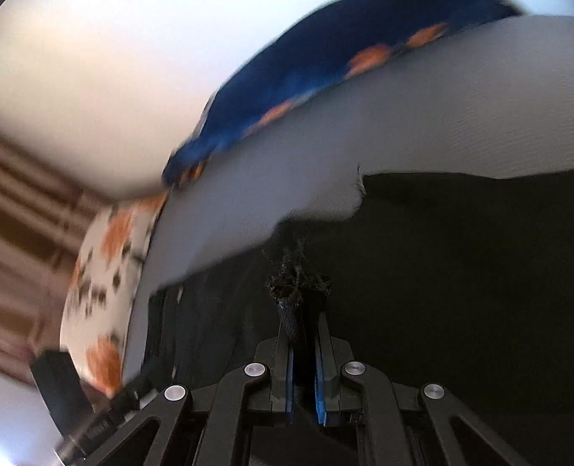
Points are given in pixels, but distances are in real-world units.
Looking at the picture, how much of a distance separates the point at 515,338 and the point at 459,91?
251mm

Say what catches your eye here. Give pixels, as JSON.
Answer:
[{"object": "pants", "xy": [471, 282]}, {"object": "frayed leg hem", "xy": [298, 282]}]

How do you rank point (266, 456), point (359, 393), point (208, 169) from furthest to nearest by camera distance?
1. point (208, 169)
2. point (266, 456)
3. point (359, 393)

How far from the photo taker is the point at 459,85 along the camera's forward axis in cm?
20.8

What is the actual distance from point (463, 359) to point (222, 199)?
17.09 inches

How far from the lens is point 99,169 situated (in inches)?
32.28

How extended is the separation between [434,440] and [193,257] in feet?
1.508

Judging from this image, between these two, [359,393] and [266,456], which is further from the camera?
[266,456]

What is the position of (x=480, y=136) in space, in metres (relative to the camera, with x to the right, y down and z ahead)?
(0.172, -0.091, 0.174)

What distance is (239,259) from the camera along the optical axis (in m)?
0.310

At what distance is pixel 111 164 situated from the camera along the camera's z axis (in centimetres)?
79.3

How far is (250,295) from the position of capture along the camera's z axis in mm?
266

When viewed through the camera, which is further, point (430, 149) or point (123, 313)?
point (123, 313)

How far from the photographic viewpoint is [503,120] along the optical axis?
160 millimetres

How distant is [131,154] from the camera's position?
737mm

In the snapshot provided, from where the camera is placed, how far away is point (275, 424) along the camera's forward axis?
63mm

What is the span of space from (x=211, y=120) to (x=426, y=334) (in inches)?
19.96

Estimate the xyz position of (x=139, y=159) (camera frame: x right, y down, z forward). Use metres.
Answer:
(-0.506, -0.258, 0.757)
